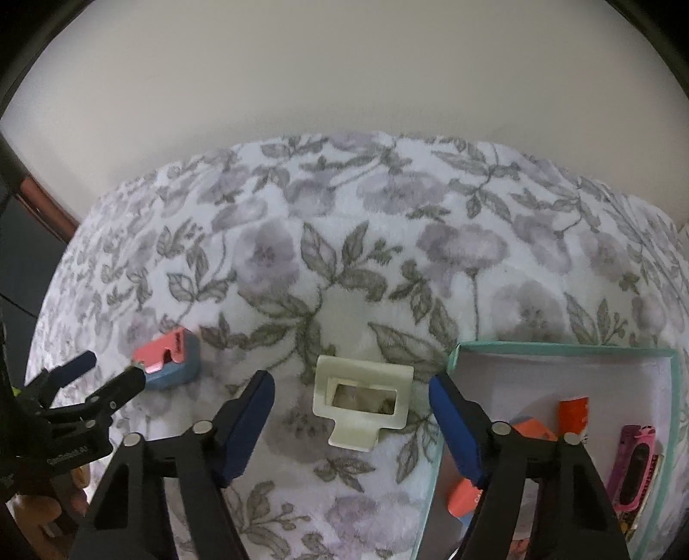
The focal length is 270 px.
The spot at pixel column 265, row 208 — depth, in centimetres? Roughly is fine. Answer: around 24 cm
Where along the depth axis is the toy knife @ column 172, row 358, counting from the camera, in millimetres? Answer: around 167 mm
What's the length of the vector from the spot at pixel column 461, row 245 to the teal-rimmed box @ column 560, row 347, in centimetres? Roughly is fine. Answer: around 11 cm
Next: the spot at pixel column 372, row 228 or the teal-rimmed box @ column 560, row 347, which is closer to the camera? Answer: the teal-rimmed box @ column 560, row 347
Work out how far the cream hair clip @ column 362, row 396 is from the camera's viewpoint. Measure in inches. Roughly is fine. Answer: around 6 in
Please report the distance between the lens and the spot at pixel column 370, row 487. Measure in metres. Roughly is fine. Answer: around 0.13 m
